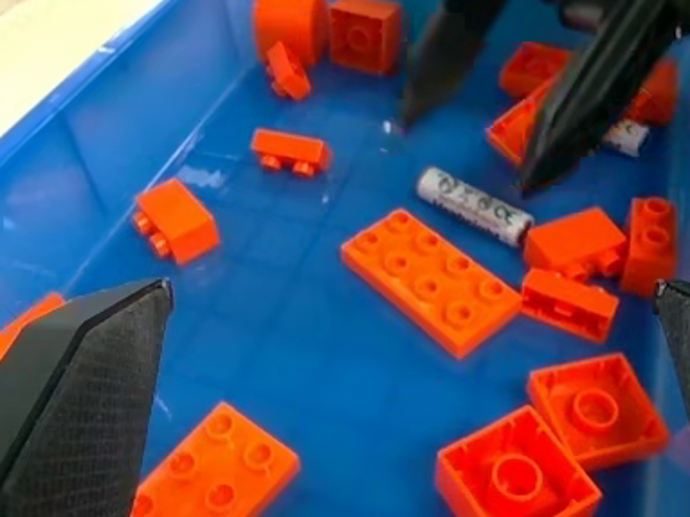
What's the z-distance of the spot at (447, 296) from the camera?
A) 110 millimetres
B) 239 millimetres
B)
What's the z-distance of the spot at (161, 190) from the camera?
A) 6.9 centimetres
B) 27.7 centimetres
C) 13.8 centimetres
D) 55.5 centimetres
B)
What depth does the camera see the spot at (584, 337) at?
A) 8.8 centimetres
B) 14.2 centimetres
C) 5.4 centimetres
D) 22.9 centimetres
D)
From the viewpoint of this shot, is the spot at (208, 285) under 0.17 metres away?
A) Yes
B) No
B)
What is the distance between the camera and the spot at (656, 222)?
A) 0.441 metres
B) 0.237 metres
B)
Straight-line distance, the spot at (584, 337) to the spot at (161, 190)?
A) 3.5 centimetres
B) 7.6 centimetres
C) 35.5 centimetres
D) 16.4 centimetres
D)
